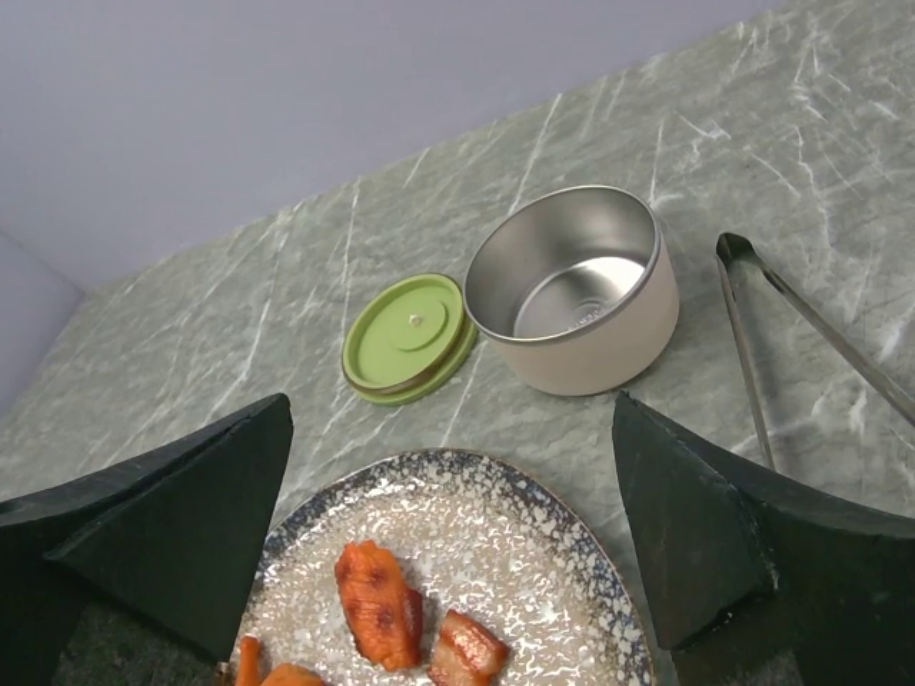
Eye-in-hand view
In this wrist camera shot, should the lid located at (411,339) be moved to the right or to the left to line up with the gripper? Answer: Right
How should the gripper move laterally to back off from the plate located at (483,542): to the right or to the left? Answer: Left
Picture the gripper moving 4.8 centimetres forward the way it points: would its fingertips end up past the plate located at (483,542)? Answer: Yes
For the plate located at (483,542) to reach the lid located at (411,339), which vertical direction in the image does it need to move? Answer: Up
